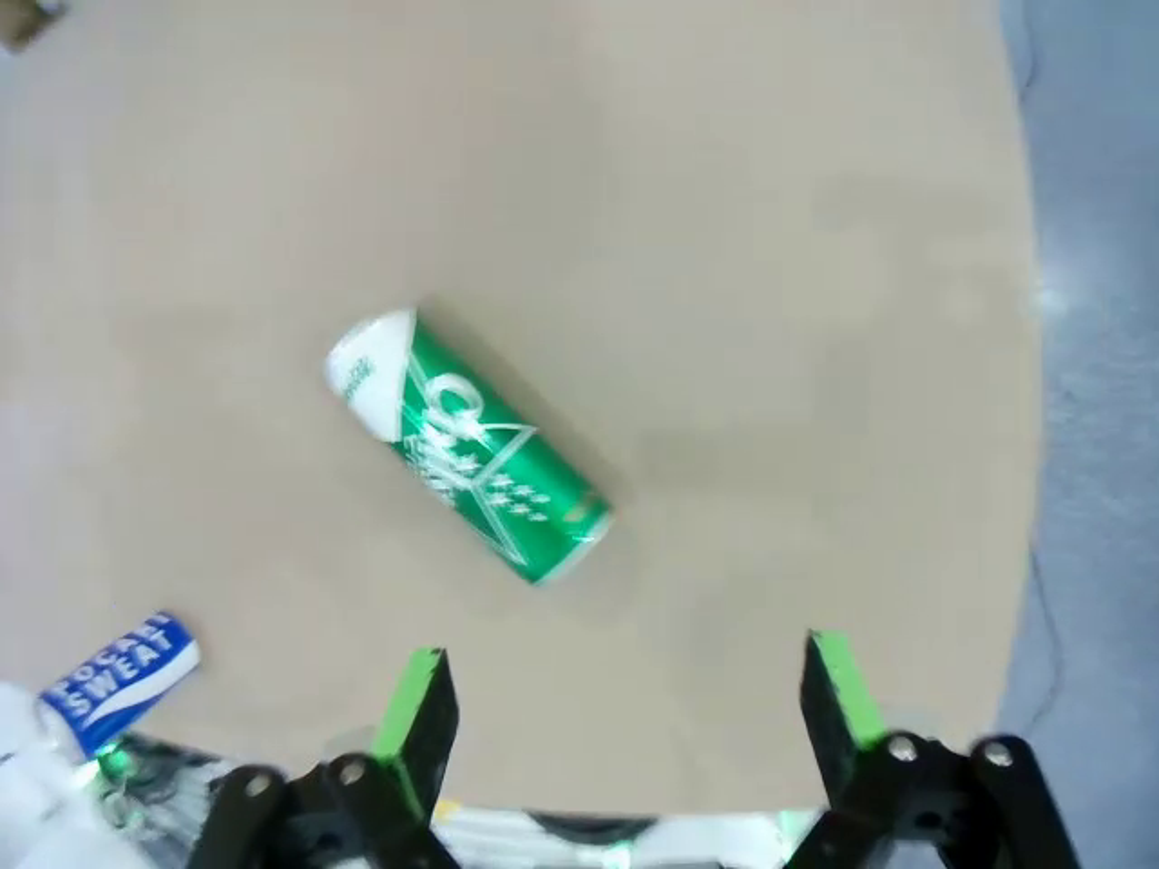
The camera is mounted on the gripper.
Q1. With image rows numbered from the top starting at zero, is the row number of the green can located at (477, 453) larger than that of the blue can located at (98, 701)?
Options: yes | no
A1. no

Q2. Sweeping your eyes left to right across the picture, which one do you see second, the blue can located at (98, 701) or the green can located at (477, 453)?
Options: the blue can | the green can
A2. the green can

Q3. If the green can located at (477, 453) slid steadily leftward across the picture while the blue can located at (98, 701) stayed put, would their side-to-side gap shrink at first?
Options: yes | no
A3. yes

